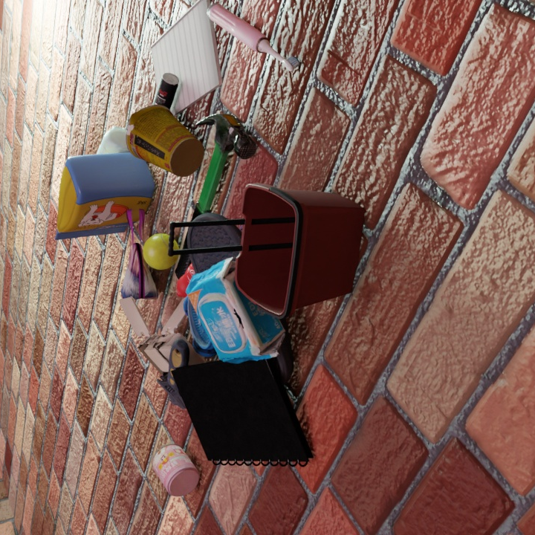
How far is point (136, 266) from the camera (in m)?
1.259
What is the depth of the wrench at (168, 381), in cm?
117.7
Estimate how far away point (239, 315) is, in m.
0.876
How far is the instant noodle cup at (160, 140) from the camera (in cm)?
113.3
